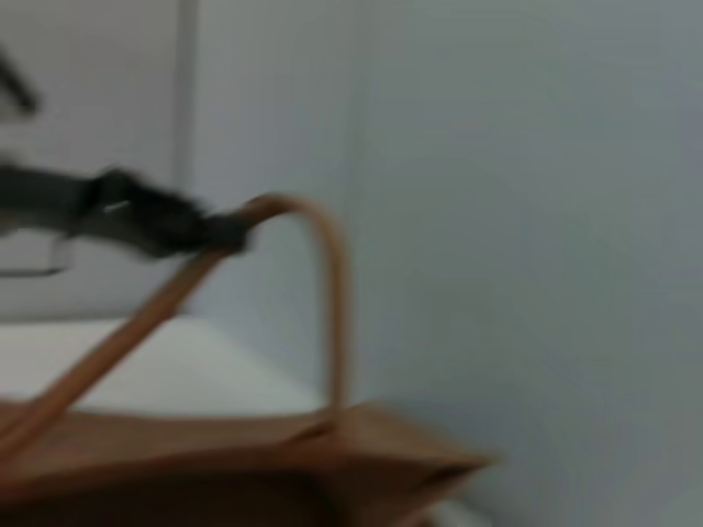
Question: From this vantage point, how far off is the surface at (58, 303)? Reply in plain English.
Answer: The depth of the surface at (58, 303) is 88.1 cm.

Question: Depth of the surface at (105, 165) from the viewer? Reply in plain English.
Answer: From where the picture was taken, the surface at (105, 165) is about 85.6 cm away.

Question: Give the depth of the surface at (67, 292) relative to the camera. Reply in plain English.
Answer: The surface at (67, 292) lies at roughly 88.6 cm from the camera.

